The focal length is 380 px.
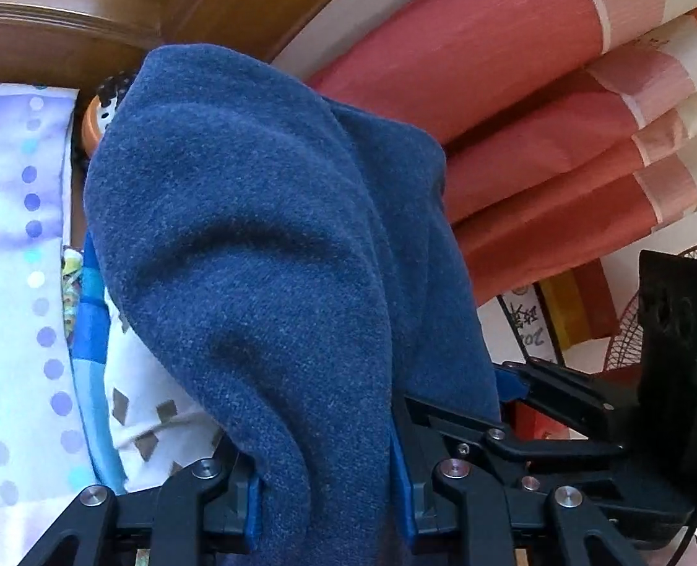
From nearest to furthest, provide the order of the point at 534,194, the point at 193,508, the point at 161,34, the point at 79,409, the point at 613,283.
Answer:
the point at 193,508 < the point at 79,409 < the point at 161,34 < the point at 534,194 < the point at 613,283

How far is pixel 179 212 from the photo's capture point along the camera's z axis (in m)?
0.075

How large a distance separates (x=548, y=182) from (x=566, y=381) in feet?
0.851

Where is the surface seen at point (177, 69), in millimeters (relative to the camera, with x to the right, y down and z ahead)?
(-45, -58, 83)

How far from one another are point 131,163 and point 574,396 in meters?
0.180

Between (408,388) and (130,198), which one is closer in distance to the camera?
(130,198)

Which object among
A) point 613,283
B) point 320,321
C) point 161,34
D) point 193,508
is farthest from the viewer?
point 613,283

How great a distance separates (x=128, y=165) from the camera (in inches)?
2.90

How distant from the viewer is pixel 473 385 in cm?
13.0

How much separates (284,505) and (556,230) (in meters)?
0.442

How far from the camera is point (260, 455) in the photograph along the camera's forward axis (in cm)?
7.2

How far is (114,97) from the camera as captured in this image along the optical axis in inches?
8.40

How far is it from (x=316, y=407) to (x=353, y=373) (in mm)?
12

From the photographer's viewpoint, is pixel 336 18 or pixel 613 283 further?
pixel 613 283

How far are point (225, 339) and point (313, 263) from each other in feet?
0.087

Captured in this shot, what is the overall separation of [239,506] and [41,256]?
0.672ft

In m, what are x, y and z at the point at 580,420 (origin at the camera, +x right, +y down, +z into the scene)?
(0.102, 0.058, 0.135)

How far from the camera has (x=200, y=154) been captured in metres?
0.078

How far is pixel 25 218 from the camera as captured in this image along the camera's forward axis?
0.566ft

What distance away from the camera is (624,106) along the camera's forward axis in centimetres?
23.3

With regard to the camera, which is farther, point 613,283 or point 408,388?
point 613,283

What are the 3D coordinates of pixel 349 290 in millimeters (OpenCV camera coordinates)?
(0, 2, 89)

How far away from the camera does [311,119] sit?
0.104m
